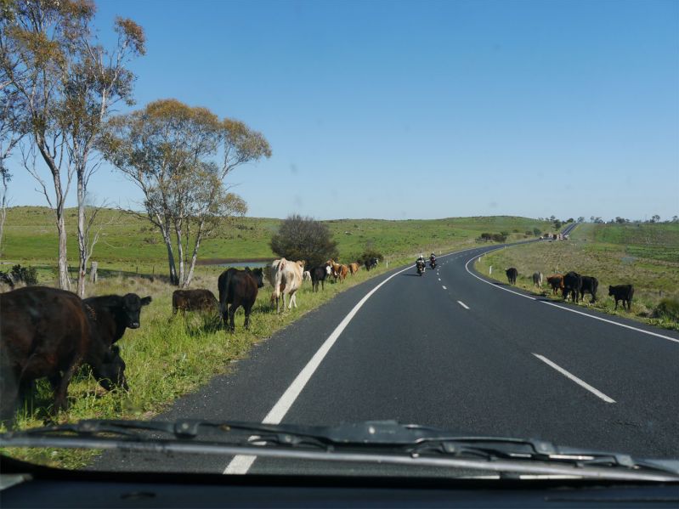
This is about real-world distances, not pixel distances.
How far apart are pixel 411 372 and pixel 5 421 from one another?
5.12 m

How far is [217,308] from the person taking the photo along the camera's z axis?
13.7m

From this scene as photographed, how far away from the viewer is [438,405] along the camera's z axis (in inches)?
236

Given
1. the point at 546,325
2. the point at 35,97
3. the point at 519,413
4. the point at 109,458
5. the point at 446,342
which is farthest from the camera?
the point at 35,97

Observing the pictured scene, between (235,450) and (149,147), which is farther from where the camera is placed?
(149,147)

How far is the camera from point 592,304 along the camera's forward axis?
70.2 feet

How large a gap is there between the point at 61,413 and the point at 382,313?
1112 centimetres

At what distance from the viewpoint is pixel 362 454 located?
276 cm

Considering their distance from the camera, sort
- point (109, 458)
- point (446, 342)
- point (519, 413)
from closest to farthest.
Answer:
point (109, 458)
point (519, 413)
point (446, 342)

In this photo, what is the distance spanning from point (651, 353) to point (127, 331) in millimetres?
10283

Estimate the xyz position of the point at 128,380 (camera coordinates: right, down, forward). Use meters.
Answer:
(-2.66, 1.59, 6.59)

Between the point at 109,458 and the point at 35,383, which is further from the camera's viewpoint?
the point at 35,383

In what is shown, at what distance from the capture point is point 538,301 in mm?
21823

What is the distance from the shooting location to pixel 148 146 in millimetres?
34849

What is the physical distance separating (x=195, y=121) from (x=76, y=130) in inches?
603

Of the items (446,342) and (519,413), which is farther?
(446,342)

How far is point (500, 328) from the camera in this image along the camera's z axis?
42.2 ft

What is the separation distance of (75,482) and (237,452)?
0.90 m

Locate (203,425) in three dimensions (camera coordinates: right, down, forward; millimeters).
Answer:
(-812, 1020, 3119)

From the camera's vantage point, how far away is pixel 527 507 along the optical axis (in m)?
2.46

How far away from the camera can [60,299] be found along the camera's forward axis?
5.55 meters

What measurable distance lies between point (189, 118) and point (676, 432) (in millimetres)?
35688

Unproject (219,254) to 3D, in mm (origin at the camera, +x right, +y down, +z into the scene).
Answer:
(-16753, 8, 73014)
